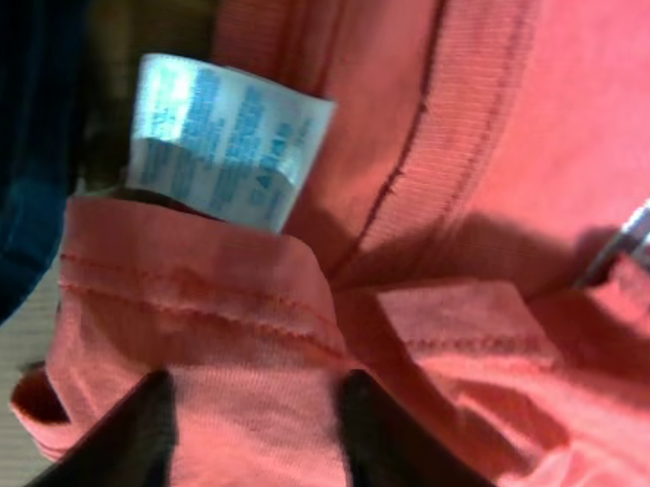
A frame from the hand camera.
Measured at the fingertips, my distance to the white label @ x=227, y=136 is 0.05 m.
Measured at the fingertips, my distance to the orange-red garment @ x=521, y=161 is 0.07 m.
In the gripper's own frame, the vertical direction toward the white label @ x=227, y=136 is up.
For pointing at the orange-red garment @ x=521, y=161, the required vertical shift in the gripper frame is up.
